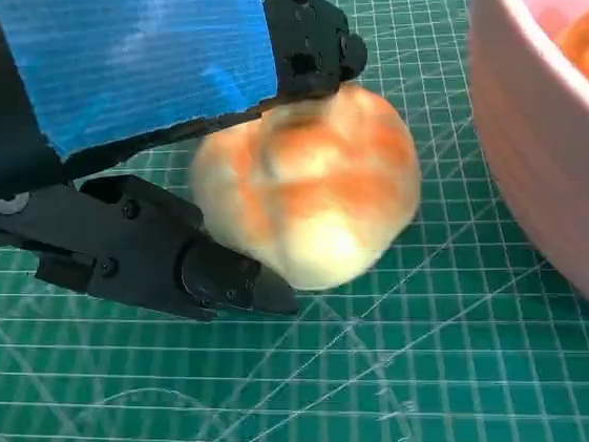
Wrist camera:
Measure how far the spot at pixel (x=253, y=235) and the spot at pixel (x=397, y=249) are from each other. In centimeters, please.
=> Approximately 5.9 centimeters.
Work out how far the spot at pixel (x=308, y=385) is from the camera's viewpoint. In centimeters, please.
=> Roughly 13.7 centimeters.
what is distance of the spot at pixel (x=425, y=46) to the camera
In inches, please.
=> The camera is 8.3 inches from the spot at pixel (x=425, y=46).
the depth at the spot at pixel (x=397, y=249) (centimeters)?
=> Close to 15.7 centimeters.
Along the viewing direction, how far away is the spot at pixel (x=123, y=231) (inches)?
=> Roughly 3.3 inches from the viewpoint.
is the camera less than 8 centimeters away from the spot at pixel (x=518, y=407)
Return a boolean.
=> false
